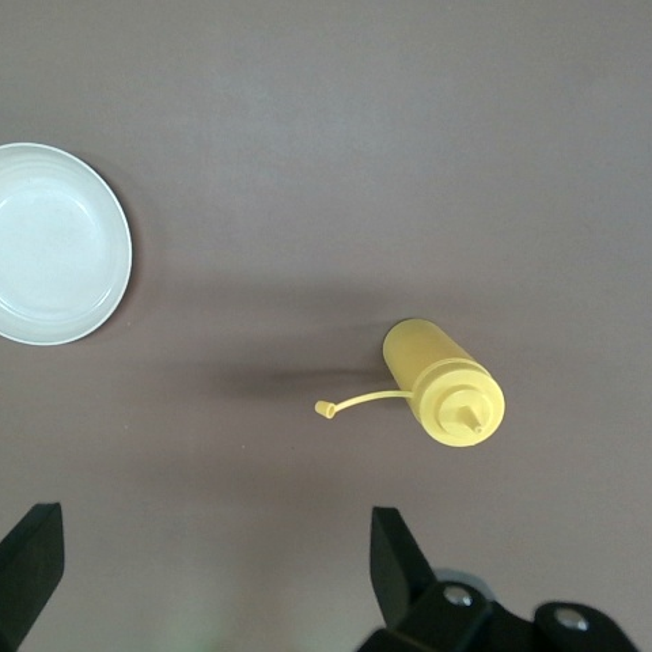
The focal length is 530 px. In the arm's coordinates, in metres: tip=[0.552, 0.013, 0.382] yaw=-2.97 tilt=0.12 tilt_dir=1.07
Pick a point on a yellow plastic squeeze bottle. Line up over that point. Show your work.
Yellow plastic squeeze bottle: pixel (453, 394)
Spot straight below the gripper: (269, 308)
Error right in the image ≈ 0.137 m
Error up in the image ≈ -0.033 m
Image right, in the arm's axes = (cos(yaw), sin(yaw)) = (cos(-2.97), sin(-2.97)) = (-0.985, -0.171)
Image up, in the arm's axes = (-sin(yaw), cos(yaw)) = (0.171, -0.985)
Move = error right × image right + error up × image up = 0.137 × (-0.985, -0.171) + (-0.033) × (0.171, -0.985) = (-0.141, 0.009) m
New position = tip + move = (0.552, 0.013) + (-0.141, 0.009) = (0.411, 0.022) m
Distance to move = √((-0.141)² + 0.009²) = 0.141 m
Lined up before moving (within 0.02 m)? 0.141 ≥ 0.02, so no
